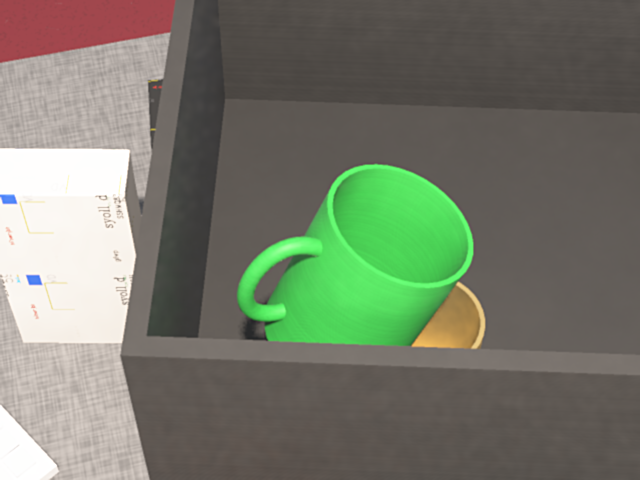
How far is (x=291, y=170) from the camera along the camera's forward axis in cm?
100.9

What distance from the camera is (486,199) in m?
0.993

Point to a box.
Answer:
[68,242]

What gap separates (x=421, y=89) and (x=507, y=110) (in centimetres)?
7.8

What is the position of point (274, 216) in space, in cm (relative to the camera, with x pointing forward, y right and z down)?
(98.0, -3.7, -1.9)

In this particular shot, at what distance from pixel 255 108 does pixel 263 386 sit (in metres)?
0.424

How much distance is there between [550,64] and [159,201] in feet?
1.399

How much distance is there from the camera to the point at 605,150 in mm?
1025

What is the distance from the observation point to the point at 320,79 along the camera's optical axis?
1.031m

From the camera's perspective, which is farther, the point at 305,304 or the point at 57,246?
the point at 57,246

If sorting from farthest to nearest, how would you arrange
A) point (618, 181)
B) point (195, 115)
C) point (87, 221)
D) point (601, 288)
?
point (618, 181) > point (601, 288) > point (195, 115) > point (87, 221)

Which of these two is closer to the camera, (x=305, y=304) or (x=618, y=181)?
(x=305, y=304)

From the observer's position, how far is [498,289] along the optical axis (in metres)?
0.941

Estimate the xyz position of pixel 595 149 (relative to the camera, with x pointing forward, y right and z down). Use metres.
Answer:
(1.026, 0.231, -0.076)

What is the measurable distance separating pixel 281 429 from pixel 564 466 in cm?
17.4

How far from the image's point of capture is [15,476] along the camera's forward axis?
0.832m

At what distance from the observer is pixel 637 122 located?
1.044m

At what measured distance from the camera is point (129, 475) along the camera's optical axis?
849mm
